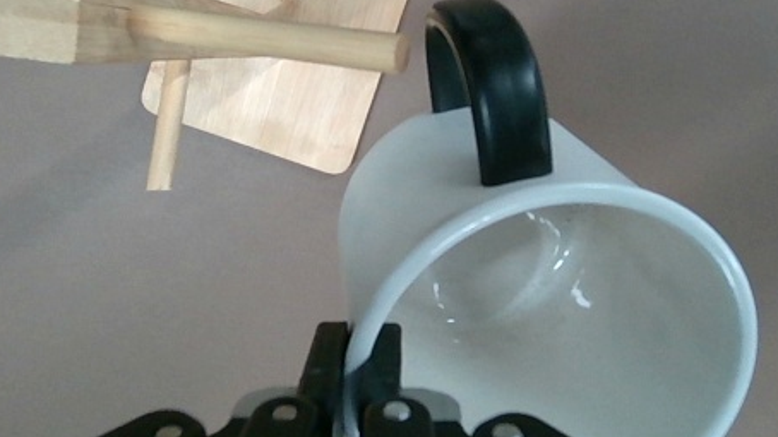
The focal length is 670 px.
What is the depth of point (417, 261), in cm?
13.6
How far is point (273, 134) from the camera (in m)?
0.49
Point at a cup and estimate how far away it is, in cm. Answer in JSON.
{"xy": [554, 292], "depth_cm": 22.2}
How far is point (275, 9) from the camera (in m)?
0.48
